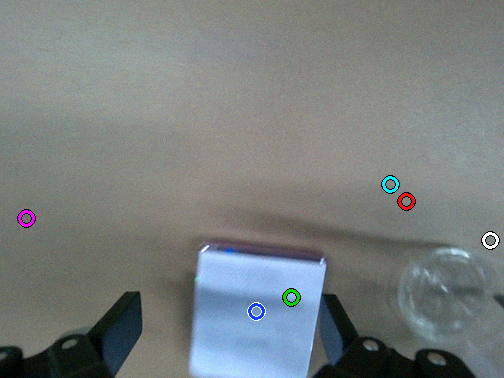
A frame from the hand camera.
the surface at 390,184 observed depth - 182 mm
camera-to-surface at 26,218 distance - 193 mm
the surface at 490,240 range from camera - 186 mm
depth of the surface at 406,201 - 184 mm
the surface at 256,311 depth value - 185 mm
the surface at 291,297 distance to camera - 183 mm
